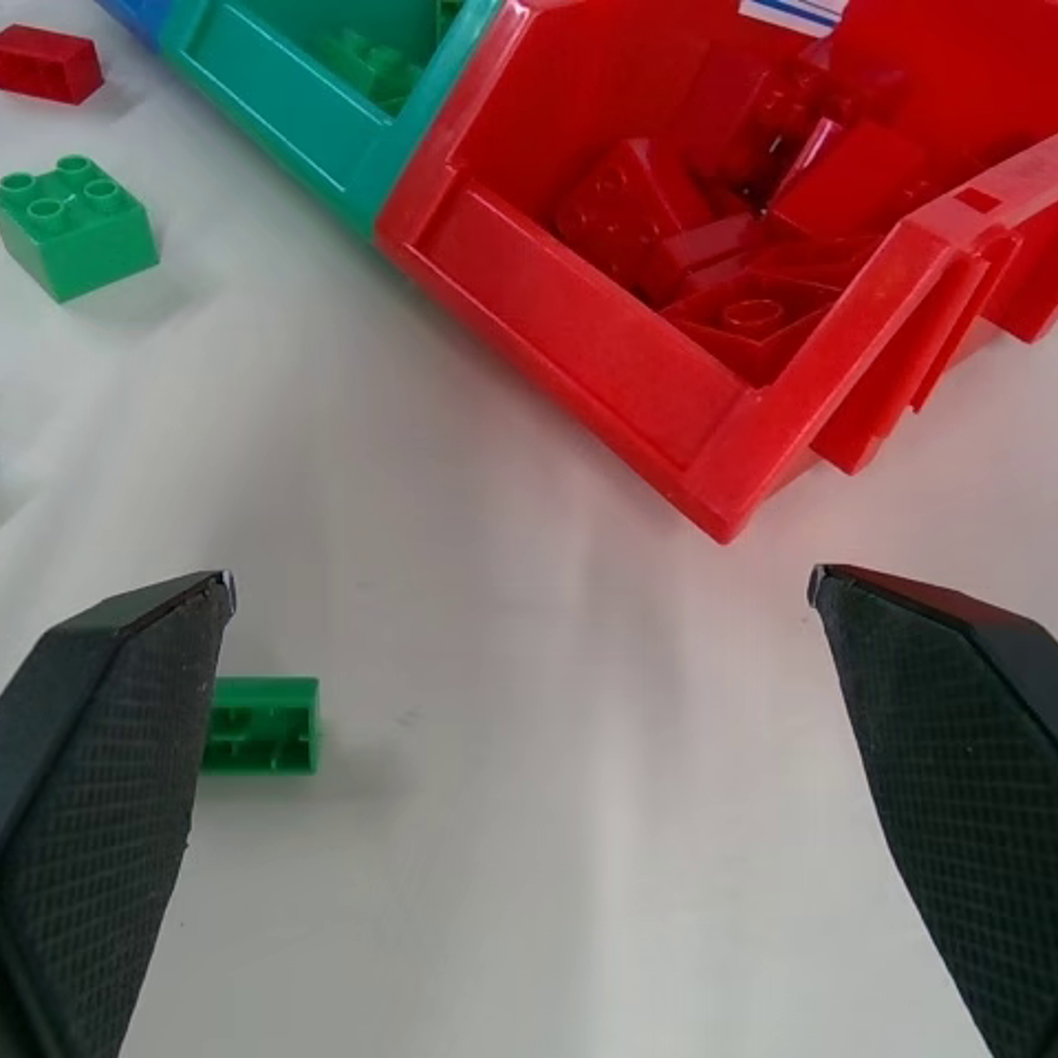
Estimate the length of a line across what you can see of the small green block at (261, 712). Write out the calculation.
Actual size: about 1.8 cm
Edges: (261, 677), (261, 774)
Size in pixels = 774 - 677 = 97 px
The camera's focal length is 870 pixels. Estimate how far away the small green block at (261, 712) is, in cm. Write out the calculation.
Distance from the camera = focal length * actual size / size in pixels = 870 * 1.8 / 97 = 16.1 cm
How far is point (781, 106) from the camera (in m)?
0.262
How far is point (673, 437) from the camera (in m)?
0.191
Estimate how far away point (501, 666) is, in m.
0.191
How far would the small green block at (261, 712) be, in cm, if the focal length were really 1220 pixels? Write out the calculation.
Distance from the camera = focal length * actual size / size in pixels = 1220 * 1.8 / 97 = 22.6 cm
